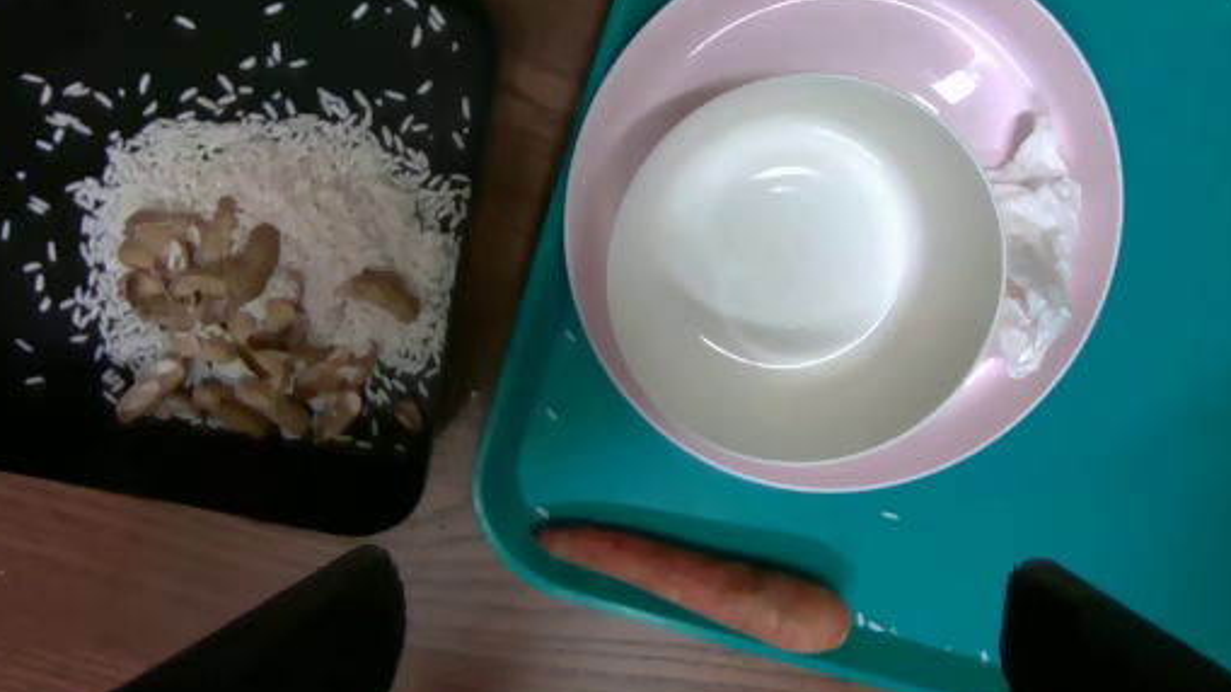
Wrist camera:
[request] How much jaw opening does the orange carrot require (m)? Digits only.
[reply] 0.022
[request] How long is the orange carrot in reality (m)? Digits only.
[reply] 0.122
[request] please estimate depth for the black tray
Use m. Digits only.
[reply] 0.266
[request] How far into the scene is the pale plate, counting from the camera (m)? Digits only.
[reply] 0.260
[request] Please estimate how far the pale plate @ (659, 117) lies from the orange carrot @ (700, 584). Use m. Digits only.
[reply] 0.170
